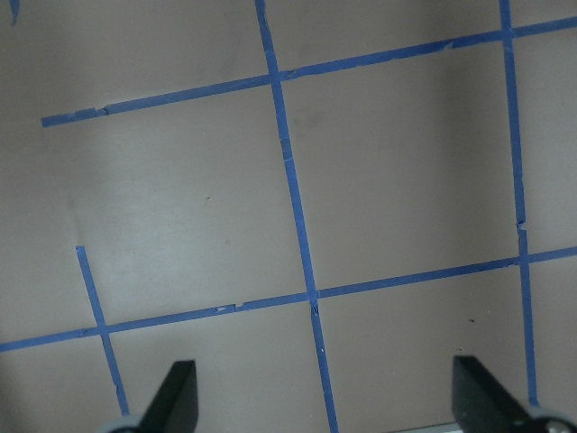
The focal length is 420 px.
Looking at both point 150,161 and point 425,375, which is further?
point 425,375

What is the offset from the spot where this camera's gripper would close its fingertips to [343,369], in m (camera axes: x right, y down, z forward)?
(0.052, 0.123, 0.336)

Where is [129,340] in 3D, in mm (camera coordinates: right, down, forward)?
(-189, 145, 491)

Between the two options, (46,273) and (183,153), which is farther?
(46,273)

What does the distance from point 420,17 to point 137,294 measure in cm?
42.3

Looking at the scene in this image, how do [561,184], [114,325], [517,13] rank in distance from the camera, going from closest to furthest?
[517,13]
[561,184]
[114,325]

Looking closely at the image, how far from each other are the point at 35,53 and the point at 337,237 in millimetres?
368

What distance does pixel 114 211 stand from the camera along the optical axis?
46.0 centimetres

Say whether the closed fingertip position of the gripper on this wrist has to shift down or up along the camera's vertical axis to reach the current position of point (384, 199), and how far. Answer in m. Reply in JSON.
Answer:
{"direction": "up", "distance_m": 0.076}

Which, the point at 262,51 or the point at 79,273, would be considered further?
the point at 79,273

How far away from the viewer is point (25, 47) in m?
0.426

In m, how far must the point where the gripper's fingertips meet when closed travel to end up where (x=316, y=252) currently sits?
0.308

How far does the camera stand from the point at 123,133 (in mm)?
443

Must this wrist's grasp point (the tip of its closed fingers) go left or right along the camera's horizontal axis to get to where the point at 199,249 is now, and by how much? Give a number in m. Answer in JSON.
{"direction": "left", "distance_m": 0.113}

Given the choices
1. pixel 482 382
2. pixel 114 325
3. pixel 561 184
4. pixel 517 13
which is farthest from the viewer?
pixel 114 325

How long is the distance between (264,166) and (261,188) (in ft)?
0.081

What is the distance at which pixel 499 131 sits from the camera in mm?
438

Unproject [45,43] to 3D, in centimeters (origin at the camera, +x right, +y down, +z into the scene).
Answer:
(-24.9, -17.6, 42.5)

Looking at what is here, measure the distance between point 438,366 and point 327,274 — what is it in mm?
175

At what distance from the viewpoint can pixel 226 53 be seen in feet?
1.395

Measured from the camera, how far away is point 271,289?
0.477 metres

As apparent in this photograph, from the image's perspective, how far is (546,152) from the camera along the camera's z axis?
44.2 centimetres

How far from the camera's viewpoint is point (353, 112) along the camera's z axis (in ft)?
1.430

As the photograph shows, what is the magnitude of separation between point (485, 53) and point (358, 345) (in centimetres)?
34.3

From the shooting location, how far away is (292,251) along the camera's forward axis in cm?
46.7

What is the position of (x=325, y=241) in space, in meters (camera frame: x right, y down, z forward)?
(0.039, 0.027, 0.464)

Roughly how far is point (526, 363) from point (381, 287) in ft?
0.652
